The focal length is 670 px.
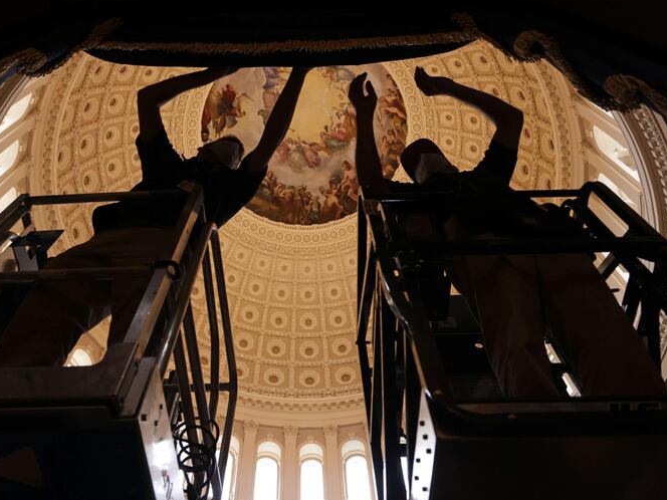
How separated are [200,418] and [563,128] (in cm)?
1029

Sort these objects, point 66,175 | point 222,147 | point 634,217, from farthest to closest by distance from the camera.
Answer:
point 66,175 > point 222,147 > point 634,217

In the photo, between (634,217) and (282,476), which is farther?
(282,476)

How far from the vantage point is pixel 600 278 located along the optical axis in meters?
3.26

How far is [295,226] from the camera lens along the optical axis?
1863 centimetres

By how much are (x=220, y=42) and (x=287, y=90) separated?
0.61 m

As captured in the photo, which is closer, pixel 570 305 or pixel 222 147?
pixel 570 305

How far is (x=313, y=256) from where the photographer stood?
1865 centimetres

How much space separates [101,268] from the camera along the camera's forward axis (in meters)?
2.91

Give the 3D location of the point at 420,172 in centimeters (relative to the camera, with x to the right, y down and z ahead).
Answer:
(58, -52, 452)

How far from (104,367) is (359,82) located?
3500mm

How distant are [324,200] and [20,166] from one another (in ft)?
29.1

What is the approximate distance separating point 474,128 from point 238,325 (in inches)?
311

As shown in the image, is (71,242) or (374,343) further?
(71,242)

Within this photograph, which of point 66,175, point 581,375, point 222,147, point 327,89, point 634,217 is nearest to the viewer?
point 581,375

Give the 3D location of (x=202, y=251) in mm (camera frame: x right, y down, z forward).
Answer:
(-699, 8, 3527)

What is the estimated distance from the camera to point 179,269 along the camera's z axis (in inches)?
117

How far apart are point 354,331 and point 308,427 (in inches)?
119

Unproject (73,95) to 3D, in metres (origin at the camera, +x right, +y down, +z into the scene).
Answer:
(-5.24, -3.11, 13.28)

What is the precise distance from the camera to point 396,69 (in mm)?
16478

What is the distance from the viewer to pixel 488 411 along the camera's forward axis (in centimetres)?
225

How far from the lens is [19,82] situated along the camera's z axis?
8.91 meters

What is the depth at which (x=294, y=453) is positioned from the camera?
15.9 meters
